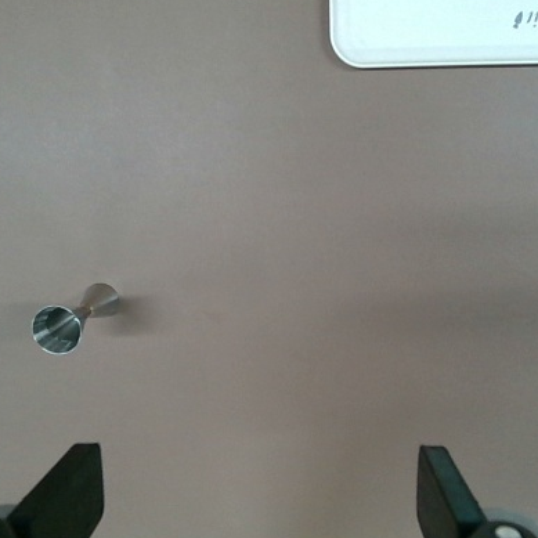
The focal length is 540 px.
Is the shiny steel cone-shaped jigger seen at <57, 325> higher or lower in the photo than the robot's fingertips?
higher
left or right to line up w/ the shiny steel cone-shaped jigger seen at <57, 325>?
left
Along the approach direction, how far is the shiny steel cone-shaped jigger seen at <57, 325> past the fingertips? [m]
0.352
